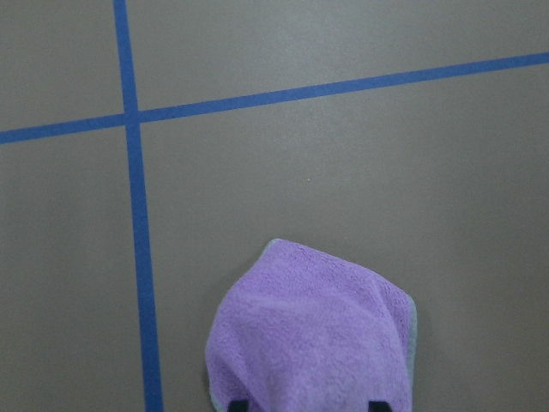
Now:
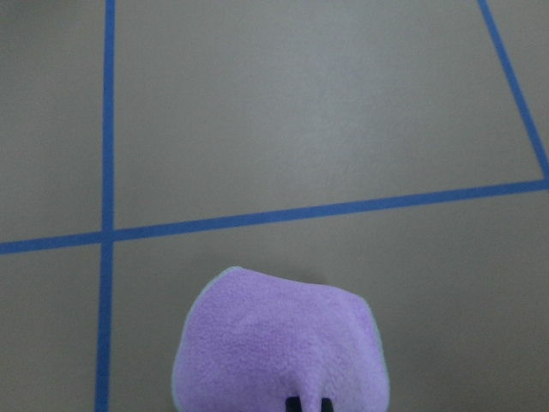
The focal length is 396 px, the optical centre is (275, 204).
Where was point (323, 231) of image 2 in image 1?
[377, 100]
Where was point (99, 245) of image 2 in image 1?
[123, 127]
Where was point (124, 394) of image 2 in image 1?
[170, 283]
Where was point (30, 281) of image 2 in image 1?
[46, 169]
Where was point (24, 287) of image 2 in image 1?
[39, 177]
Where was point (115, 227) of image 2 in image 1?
[139, 109]
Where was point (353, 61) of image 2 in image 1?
out of view
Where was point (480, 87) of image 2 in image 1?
out of view
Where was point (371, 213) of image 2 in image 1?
[428, 79]
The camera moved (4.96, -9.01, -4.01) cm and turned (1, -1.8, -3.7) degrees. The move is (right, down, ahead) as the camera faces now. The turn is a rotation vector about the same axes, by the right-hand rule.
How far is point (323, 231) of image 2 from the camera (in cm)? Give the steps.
Same point in image 1: (377, 100)
Lens distortion: small
Corrected for the turn = (377, 100) rotated by (-1, 1.8, 3.7) degrees = (396, 114)
Shift in y = 114 − 231 = -117 px
Pixels from centre = 114 − 204 = -90 px
Depth = (focal length × move down − pixels from centre × move ahead) ÷ shift = (396 × (-9.01) − (-90) × (-4.01)) ÷ (-117) = (-3567.96 − 360.9) ÷ (-117) = -3928.86 ÷ (-117) = 33.6 cm
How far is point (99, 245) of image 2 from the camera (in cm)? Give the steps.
Same point in image 1: (123, 127)
Lens distortion: small
Corrected for the turn = (123, 127) rotated by (-1, 1.8, 3.7) degrees = (143, 126)
Shift in y = 126 − 245 = -119 px
Pixels from centre = 126 − 204 = -78 px
Depth = (focal length × move down − pixels from centre × move ahead) ÷ shift = (396 × (-9.01) − (-78) × (-4.01)) ÷ (-119) = (-3567.96 − 312.78) ÷ (-119) = -3880.74 ÷ (-119) = 32.6 cm
